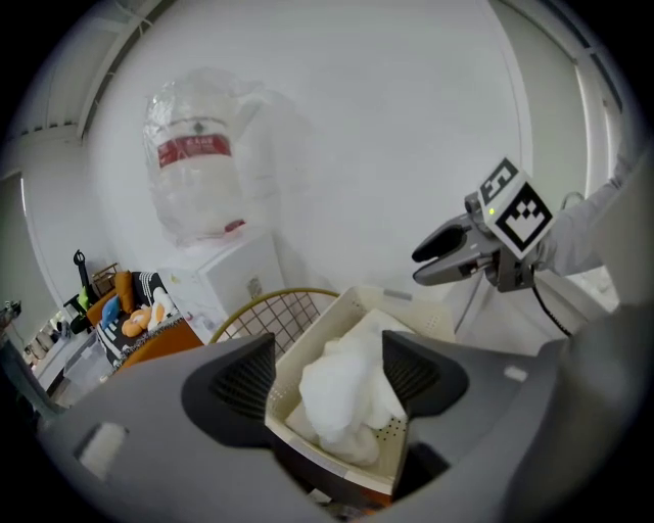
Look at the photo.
Q: Report the depth value at the point at (205,252).
A: The point at (205,252) sits about 32.4cm away.
Q: Depth of the point at (277,243) from the viewer?
A: Around 54.0cm.
Q: Depth reading at the point at (346,328)?
A: Somewhere near 38.9cm.
